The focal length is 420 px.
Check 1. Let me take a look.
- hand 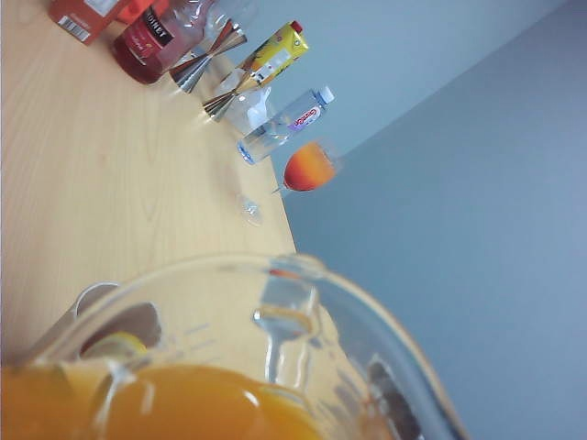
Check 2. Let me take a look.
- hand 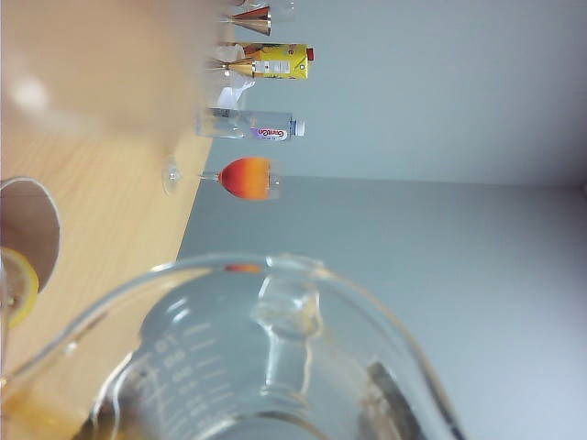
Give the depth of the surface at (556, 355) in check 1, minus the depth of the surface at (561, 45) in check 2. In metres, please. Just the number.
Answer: -0.48
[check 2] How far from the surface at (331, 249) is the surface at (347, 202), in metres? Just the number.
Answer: 0.39
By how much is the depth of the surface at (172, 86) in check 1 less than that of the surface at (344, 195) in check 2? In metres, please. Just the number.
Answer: 1.68
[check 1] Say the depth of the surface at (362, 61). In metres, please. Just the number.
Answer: 2.17
